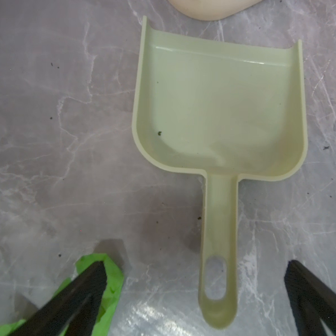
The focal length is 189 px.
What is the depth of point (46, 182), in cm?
13.3
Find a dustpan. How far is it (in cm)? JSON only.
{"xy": [218, 111], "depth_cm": 15.4}
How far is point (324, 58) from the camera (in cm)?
17.2
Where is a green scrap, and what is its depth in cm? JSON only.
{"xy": [114, 283], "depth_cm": 11.9}
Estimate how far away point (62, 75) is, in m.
0.145
